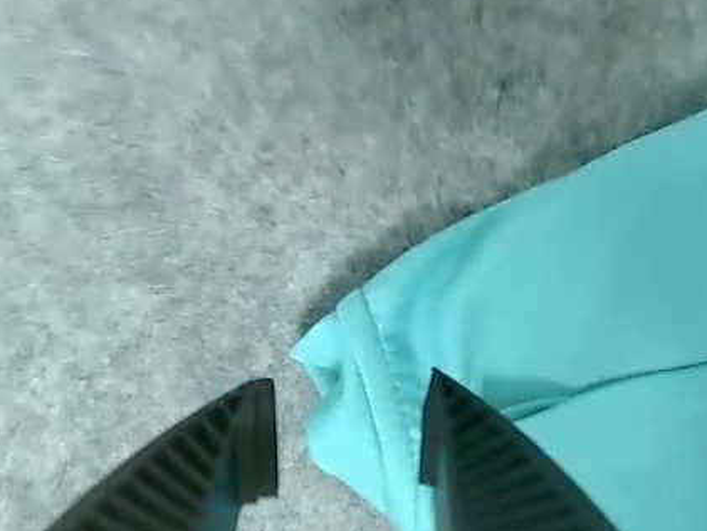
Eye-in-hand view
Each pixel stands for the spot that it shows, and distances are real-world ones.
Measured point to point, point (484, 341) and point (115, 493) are 12.5 cm apart.
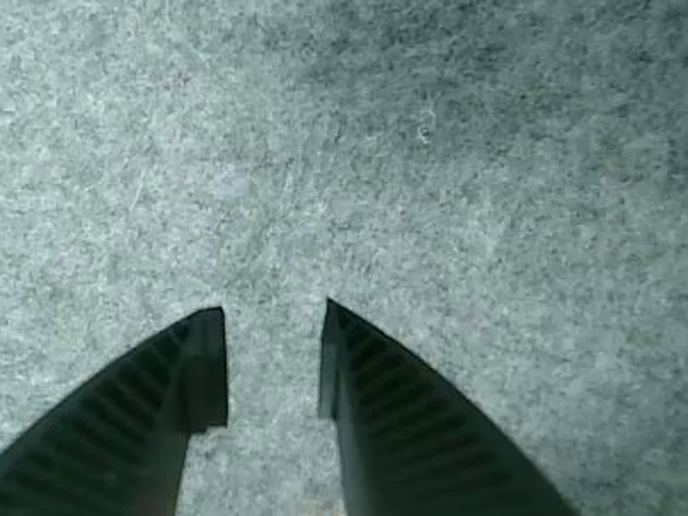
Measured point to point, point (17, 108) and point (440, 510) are 12.7 cm apart.
